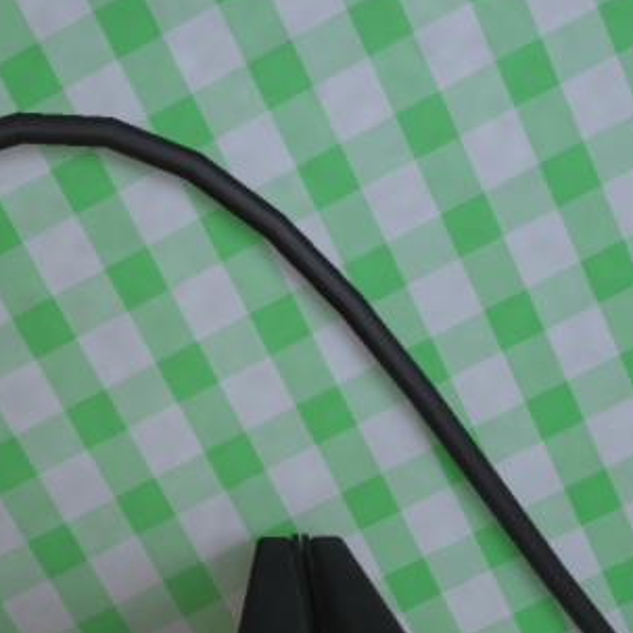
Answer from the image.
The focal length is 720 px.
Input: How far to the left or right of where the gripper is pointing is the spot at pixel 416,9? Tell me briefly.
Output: 2 cm right or so.
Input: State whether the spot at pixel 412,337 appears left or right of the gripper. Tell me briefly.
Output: From what I can see, right.
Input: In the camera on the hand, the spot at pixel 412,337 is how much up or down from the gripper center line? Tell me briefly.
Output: It's 4 cm up.
